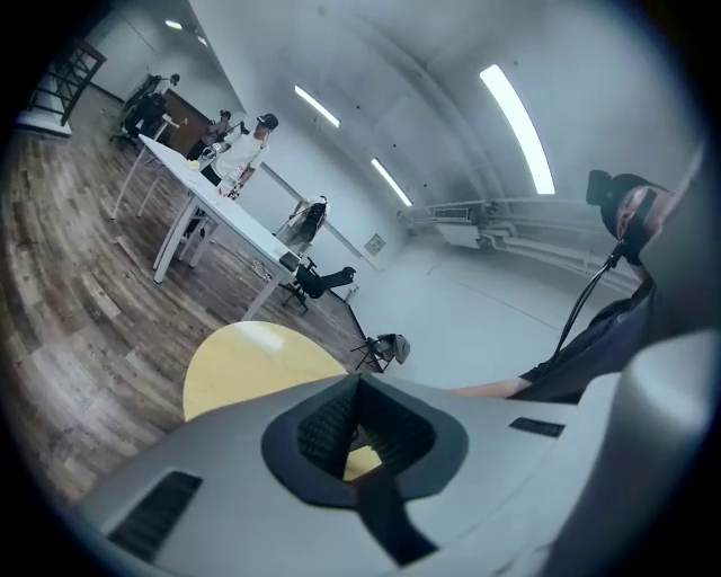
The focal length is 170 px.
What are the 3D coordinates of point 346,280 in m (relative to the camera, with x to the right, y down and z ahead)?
(-0.255, -0.119, 3.002)

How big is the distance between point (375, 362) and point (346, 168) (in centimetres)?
539.5

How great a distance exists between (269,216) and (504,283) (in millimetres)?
5906

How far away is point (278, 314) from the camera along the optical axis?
7.341 feet

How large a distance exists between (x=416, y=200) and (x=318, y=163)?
3055mm

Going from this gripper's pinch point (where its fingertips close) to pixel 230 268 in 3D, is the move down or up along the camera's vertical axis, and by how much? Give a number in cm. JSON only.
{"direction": "up", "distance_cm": 31.3}

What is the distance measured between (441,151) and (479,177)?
2.944ft

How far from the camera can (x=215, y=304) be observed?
140.7cm

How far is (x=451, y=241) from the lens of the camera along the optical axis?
374.4 centimetres

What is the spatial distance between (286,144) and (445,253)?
540.1cm

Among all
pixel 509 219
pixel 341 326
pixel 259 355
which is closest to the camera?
pixel 259 355

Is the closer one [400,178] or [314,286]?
[314,286]

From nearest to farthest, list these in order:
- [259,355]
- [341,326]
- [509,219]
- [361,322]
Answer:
[259,355] → [509,219] → [341,326] → [361,322]

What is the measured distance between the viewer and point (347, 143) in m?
4.02

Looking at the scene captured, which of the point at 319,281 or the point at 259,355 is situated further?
the point at 319,281

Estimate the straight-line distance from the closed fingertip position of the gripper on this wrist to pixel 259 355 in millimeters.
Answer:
508

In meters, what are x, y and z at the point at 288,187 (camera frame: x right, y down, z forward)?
(-2.087, -2.889, 4.320)

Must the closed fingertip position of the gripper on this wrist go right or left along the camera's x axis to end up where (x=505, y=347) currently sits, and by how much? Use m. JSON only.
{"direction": "right", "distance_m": 2.040}

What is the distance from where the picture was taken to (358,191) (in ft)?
16.15

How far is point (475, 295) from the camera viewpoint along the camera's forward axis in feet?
9.02

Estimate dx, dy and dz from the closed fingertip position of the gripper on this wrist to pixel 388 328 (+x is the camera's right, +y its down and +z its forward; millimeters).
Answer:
(643, 944, 3835)

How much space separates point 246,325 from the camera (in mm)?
521

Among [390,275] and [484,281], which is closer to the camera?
[484,281]

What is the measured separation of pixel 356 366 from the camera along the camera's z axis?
108.09 inches

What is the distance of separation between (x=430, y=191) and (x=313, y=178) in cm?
330.7

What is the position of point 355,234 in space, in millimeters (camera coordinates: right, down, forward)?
(-173, -1685, 5375)

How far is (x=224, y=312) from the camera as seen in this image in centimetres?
143.8
